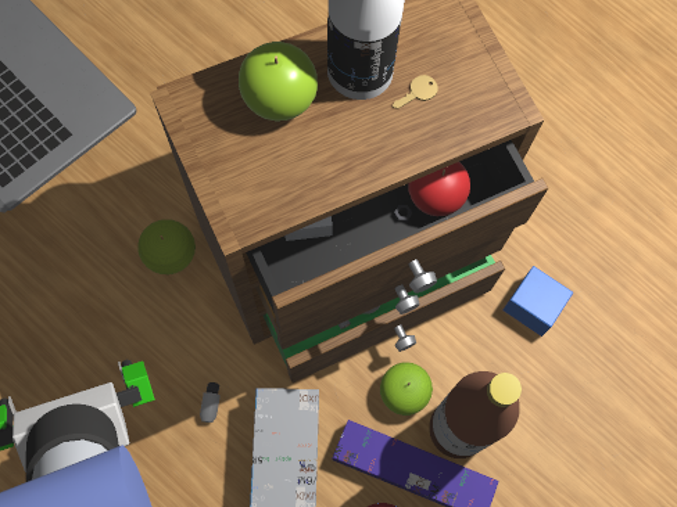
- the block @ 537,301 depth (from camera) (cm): 112.1
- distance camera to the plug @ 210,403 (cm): 111.0
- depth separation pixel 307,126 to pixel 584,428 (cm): 28.5
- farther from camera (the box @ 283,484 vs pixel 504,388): box @ 283,484
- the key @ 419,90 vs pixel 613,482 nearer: key @ 419,90
